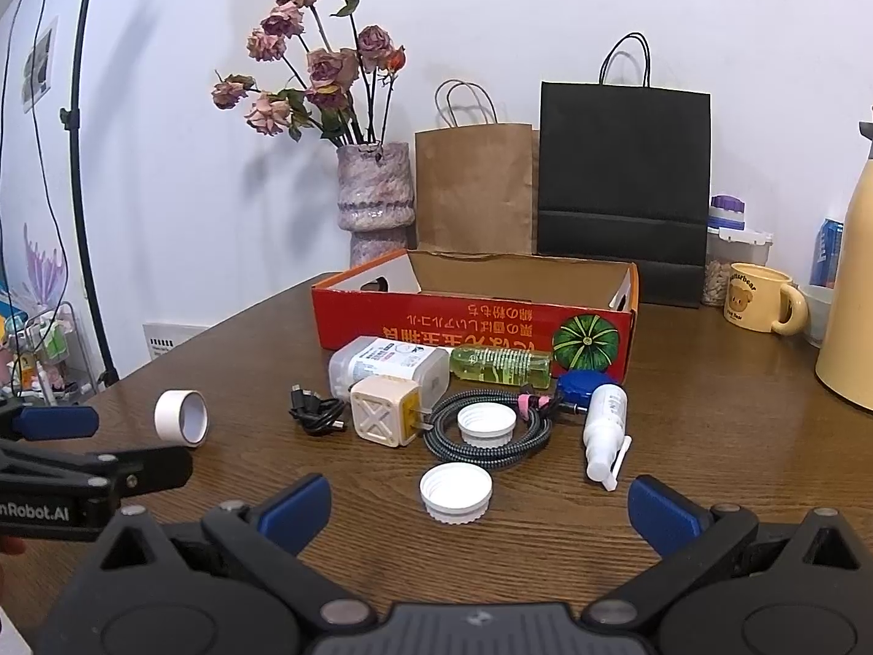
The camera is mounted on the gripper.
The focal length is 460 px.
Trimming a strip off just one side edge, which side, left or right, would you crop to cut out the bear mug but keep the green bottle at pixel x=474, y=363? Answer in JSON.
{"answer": "right"}
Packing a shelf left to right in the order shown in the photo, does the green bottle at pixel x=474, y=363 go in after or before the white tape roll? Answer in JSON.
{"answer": "after"}
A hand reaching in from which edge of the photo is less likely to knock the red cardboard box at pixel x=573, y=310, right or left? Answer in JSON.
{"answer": "left"}
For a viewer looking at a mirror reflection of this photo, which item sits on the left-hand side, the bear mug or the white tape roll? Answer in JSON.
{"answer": "the bear mug"}
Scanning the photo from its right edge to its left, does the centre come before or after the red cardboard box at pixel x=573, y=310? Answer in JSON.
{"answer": "after"}
